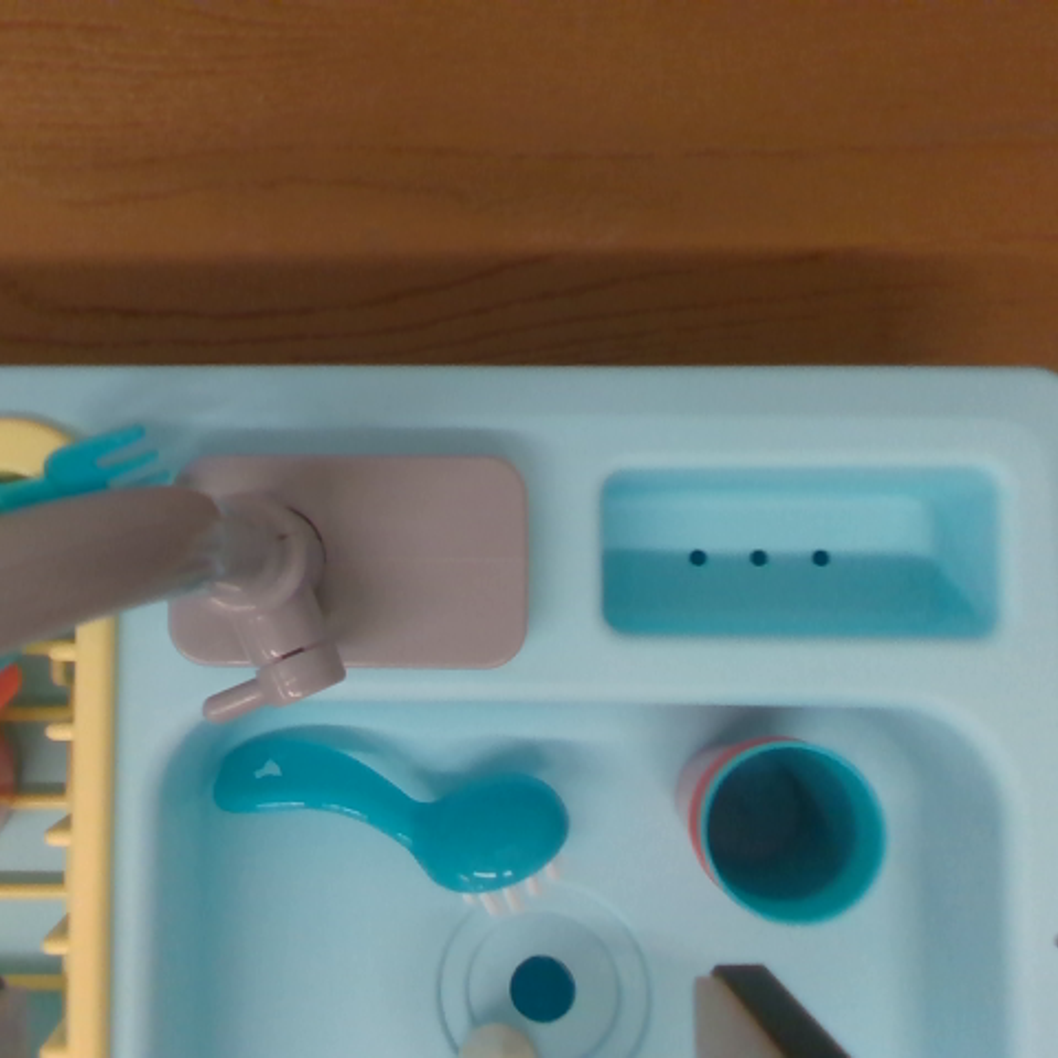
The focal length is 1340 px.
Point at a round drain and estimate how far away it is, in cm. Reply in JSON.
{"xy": [541, 988], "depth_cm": 37.9}
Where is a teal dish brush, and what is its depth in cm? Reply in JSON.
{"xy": [393, 805], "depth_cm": 36.8}
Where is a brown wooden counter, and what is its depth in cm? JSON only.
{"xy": [358, 155], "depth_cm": 43.6}
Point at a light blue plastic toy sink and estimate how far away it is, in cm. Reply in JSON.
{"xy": [378, 441], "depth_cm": 32.9}
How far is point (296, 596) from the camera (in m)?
0.276
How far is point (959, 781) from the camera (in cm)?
33.5
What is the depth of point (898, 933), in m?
0.368
